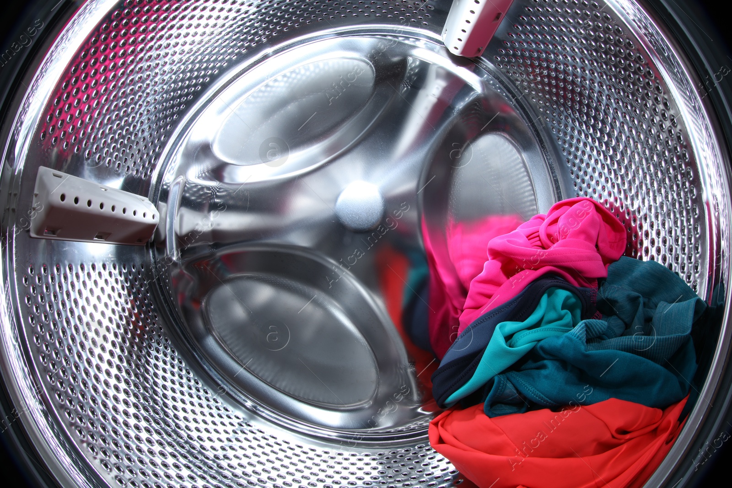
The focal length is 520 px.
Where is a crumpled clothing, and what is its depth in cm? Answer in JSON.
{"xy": [610, 349], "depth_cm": 40.1}
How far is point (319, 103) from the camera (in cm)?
54.9
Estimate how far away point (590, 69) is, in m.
0.471
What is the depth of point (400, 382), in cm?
53.9
